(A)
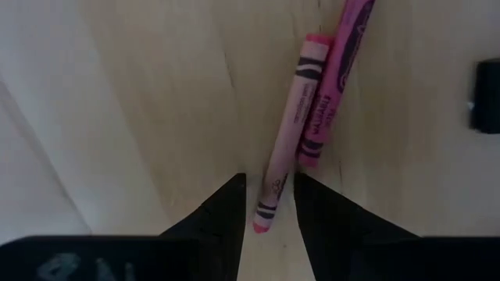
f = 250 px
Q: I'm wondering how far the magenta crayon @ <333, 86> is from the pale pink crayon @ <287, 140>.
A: Just about 27 mm.
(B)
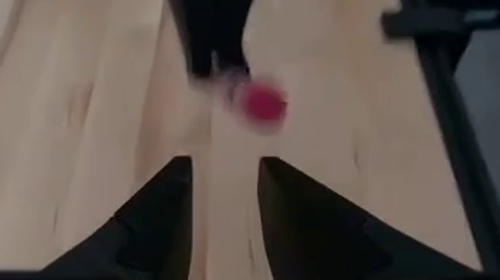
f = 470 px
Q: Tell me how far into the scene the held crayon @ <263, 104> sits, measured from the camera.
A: It's 91 mm away.
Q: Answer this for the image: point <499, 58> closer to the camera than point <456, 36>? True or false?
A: false
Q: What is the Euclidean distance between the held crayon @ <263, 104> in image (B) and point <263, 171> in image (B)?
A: About 20 mm, straight-line.
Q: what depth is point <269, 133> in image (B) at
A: 321 mm.
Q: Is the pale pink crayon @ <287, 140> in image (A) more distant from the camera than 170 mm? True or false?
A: false
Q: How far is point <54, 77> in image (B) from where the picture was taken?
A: Its depth is about 354 mm.
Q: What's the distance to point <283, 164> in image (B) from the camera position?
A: The depth is 105 mm.
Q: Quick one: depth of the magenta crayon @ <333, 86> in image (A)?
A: Maybe 92 mm.
